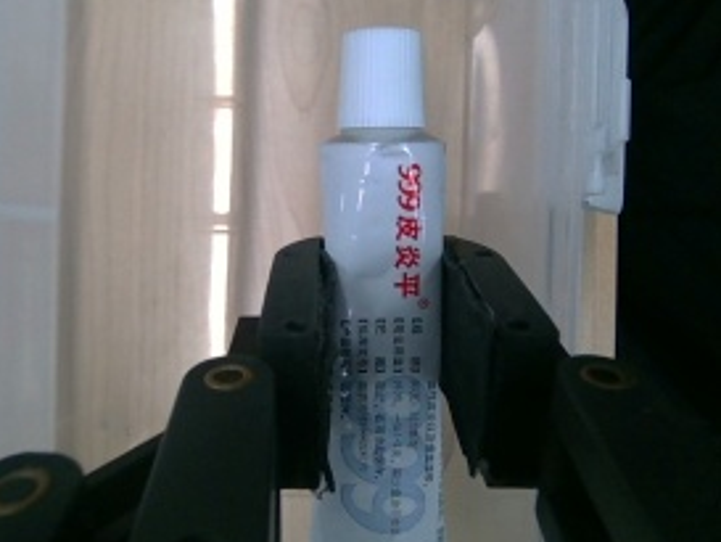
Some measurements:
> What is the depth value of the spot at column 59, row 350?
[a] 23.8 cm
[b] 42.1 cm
a
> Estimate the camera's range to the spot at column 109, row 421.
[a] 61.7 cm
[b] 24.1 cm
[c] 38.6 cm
b
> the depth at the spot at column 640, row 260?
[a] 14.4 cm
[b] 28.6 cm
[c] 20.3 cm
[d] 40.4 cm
b
